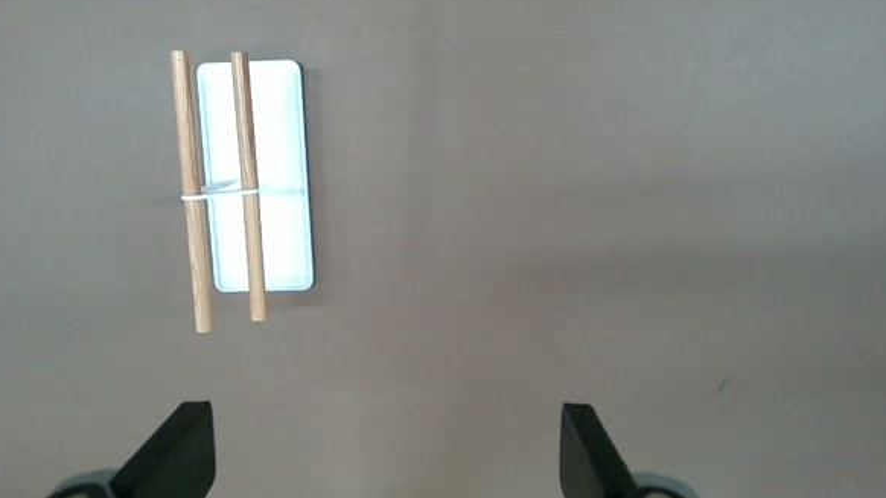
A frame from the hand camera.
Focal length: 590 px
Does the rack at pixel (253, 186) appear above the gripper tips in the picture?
Yes.
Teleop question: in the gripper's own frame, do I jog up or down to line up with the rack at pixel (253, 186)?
It's up in the gripper's frame.
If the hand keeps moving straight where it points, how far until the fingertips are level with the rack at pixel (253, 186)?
That'd be 363 mm.
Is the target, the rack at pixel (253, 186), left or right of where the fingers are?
Left, no doubt.
